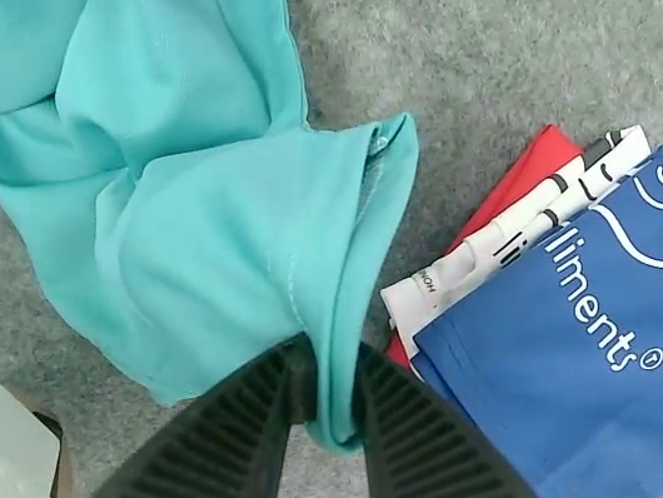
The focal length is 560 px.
**Question:** Give the depth of the white shirt @ (519, 227) relative to the camera. A rough figure will do. Tell me briefly.
**Answer:** Estimated at 277 millimetres.

**Question:** What's the camera depth reading for the red shirt @ (526, 172)? A rough figure will do. Tell me briefly.
**Answer:** The red shirt @ (526, 172) sits about 291 millimetres away.

**Question:** What's the camera's distance to the blue shirt @ (582, 335)? A rough figure will do. Tell me briefly.
**Answer:** Estimated at 265 millimetres.

**Question:** I'd like the distance from the camera to the spot at pixel (177, 138). A rough figure will do. Tell me briefly.
**Answer:** Estimated at 207 millimetres.

**Question:** what depth is the spot at pixel (405, 456) at
A rough figure will do. Tell me briefly.
**Answer:** That's 94 millimetres.

**Question:** Estimate how far from the lens the spot at pixel (333, 43) is. A rough figure will do. Tell me briefly.
**Answer:** The depth is 270 millimetres.

**Question:** Tell me the distance between the camera and the spot at pixel (55, 31). A rough figure will do. Tell me briefly.
**Answer:** That's 209 millimetres.

**Question:** Straight-line distance, the red shirt @ (526, 172) to the white shirt @ (519, 227)? A rough figure will do. Tell me briefly.
**Answer:** It's about 33 millimetres.

